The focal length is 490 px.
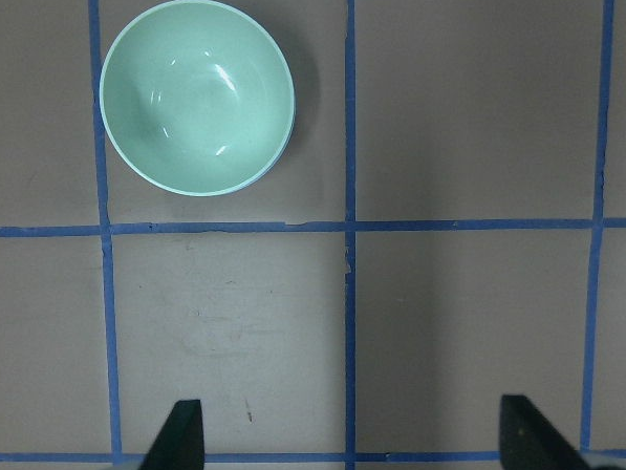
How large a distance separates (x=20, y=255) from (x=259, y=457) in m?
0.316

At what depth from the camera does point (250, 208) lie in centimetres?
47.6

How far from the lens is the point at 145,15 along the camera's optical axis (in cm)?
37.4

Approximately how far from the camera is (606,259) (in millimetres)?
478

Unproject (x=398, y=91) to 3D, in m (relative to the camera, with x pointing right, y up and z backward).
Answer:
(0.082, 0.136, -0.463)

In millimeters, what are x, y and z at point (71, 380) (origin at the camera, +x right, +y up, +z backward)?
(-245, -148, -493)

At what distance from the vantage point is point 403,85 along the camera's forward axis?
0.462 metres

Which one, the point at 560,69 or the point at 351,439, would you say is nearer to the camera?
the point at 560,69

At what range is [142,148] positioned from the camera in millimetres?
415

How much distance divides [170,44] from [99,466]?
42.5 cm

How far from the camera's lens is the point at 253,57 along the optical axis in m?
0.419

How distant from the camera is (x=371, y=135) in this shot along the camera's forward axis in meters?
0.467

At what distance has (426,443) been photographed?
50.0 cm

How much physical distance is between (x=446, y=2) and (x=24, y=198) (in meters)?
0.446

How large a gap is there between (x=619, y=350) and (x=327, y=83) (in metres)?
0.393

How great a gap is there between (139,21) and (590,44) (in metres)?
0.403

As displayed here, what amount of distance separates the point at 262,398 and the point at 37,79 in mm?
383

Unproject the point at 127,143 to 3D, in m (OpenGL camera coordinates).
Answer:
(-0.153, 0.076, -0.400)

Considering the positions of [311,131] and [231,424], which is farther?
[231,424]

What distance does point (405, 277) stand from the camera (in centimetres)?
48.2
